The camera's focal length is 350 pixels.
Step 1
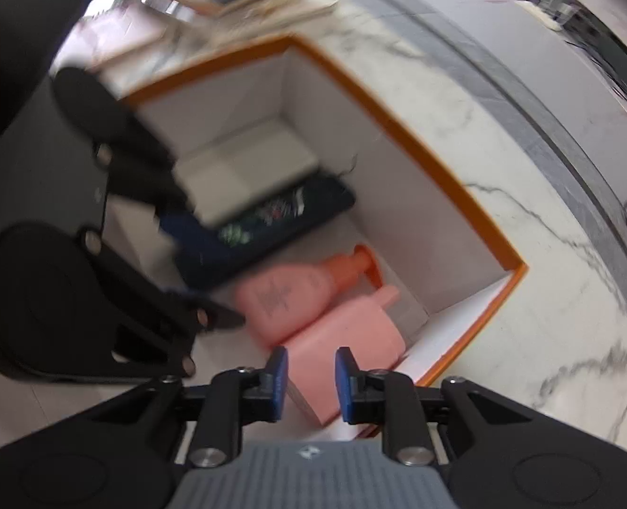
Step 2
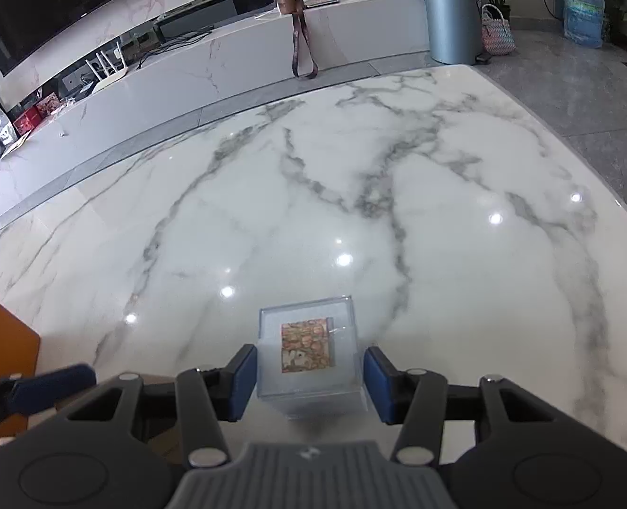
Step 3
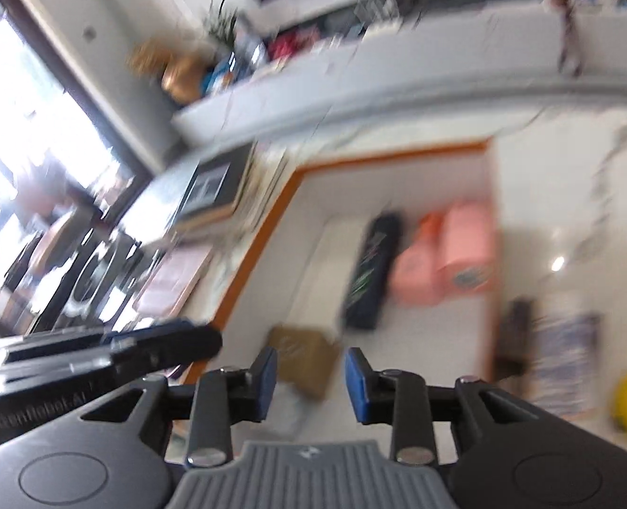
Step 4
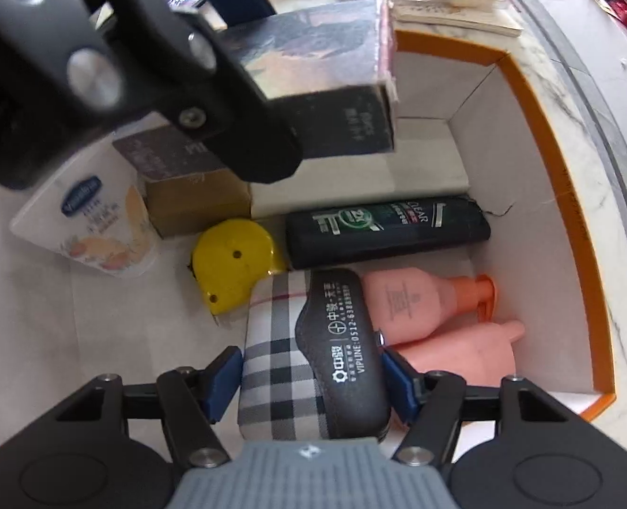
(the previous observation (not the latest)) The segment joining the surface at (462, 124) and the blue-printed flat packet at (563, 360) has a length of 41 centimetres.
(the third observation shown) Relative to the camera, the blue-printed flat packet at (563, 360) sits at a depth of 19 centimetres.
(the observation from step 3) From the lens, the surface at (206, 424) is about 7 centimetres away.
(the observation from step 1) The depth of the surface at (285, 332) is 20 centimetres.
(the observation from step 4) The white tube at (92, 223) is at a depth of 13 centimetres.
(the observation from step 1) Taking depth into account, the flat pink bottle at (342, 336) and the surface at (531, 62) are 155 centimetres apart.
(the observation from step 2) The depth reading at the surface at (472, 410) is 8 centimetres.
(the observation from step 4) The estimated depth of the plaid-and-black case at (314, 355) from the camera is 12 centimetres.
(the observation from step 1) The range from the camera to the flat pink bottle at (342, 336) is 20 centimetres.
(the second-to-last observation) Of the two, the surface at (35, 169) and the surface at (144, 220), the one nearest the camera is the surface at (35, 169).
